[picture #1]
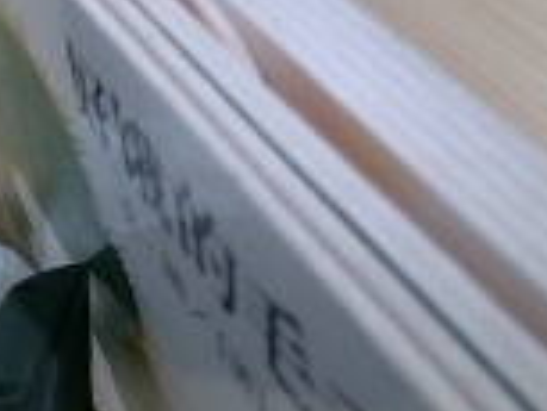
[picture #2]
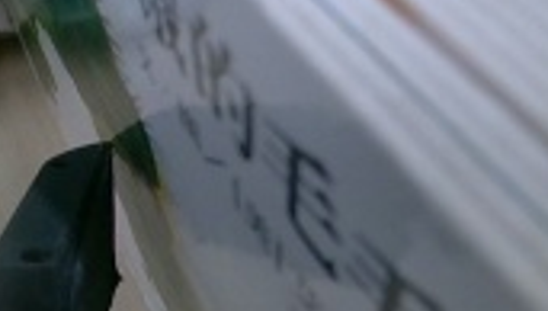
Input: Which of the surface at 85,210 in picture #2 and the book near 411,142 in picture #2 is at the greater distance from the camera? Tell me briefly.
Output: the surface at 85,210 in picture #2
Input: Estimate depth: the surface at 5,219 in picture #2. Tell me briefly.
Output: About 6.9 inches from the camera.
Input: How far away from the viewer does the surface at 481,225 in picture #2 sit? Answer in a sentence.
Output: It's about 1.6 inches away.
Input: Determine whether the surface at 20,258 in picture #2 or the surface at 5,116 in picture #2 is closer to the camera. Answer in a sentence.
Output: That's the surface at 20,258 in picture #2.
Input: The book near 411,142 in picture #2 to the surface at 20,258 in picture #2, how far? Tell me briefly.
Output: Estimated: 2.1 inches.
